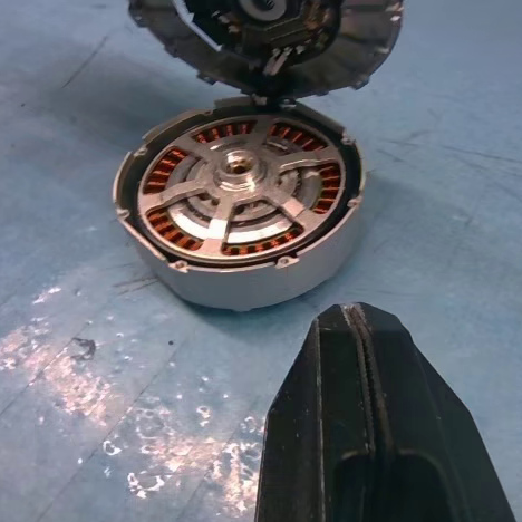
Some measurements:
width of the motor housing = 9.1 cm.
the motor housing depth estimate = 14.9 cm.
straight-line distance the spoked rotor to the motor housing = 4.2 cm.
